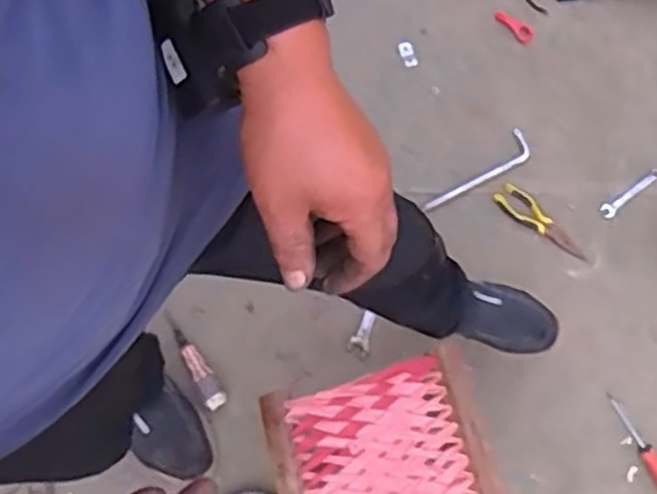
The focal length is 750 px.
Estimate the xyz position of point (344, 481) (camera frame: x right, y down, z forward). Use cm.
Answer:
(2.2, 27.4, 92.9)

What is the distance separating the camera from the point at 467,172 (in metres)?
1.332

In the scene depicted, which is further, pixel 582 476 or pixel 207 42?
pixel 582 476

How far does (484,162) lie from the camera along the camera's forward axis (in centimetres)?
133.4

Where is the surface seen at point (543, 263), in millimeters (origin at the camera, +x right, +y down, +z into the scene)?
(374, 29, 1282)

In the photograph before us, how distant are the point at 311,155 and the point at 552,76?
1.117 metres

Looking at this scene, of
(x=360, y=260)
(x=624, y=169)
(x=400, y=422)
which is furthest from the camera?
(x=624, y=169)

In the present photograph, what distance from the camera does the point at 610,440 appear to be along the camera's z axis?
3.864ft

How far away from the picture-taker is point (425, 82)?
1.402m

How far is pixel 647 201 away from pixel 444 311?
22.16 inches

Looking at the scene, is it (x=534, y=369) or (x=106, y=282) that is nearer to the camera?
(x=106, y=282)

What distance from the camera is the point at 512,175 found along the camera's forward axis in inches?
52.26

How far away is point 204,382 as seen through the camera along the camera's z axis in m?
1.219

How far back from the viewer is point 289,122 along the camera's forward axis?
0.397 m

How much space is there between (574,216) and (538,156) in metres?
0.129

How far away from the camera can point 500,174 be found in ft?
4.353

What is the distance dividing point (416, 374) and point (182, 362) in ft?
1.418

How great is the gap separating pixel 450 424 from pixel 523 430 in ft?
1.052

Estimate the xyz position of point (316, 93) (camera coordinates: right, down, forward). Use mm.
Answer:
(-6, -82, 399)

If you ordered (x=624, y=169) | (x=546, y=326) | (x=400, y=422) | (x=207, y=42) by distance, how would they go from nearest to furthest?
(x=207, y=42) < (x=400, y=422) < (x=546, y=326) < (x=624, y=169)

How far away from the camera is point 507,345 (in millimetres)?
1090

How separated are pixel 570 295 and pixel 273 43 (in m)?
0.996

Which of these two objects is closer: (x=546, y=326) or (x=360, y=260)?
(x=360, y=260)
